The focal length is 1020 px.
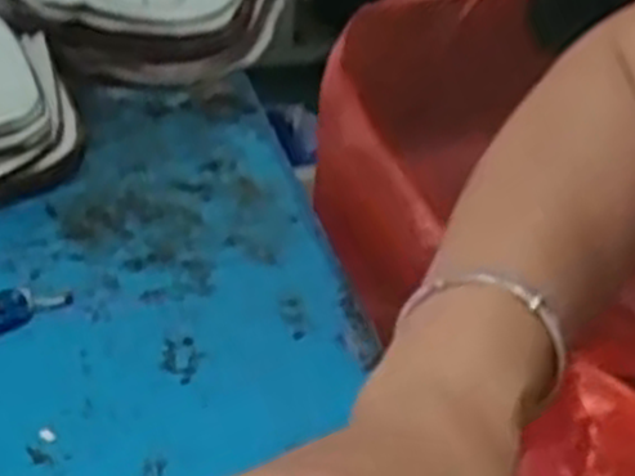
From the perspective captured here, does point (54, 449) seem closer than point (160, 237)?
Yes

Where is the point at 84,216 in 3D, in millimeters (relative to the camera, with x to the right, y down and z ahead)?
(-122, -11, 531)

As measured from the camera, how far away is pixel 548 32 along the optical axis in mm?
674

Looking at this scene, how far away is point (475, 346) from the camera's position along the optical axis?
30.1cm

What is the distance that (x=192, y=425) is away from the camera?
381 mm

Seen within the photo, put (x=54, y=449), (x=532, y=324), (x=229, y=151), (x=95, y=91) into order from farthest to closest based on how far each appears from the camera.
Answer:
(x=95, y=91) → (x=229, y=151) → (x=54, y=449) → (x=532, y=324)

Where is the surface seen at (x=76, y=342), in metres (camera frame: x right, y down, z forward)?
(-0.102, 0.044, 0.425)

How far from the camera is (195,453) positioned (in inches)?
14.41

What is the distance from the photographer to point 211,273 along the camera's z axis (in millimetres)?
485

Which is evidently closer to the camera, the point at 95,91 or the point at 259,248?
the point at 259,248

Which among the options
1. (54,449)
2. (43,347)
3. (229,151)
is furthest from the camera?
(229,151)

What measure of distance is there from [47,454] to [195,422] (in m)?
0.057

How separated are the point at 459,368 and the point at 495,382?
0.011 m

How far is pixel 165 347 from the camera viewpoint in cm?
42.5

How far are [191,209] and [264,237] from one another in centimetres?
5.1

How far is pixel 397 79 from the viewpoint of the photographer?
0.682 meters

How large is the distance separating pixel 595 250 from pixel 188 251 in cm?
20.8

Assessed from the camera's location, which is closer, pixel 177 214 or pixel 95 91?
pixel 177 214

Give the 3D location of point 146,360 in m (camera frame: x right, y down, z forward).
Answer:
(-0.070, 0.050, 0.415)

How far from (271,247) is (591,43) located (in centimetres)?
17.8

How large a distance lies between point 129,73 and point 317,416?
1.239 feet

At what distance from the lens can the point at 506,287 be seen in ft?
1.065

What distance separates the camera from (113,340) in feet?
1.408
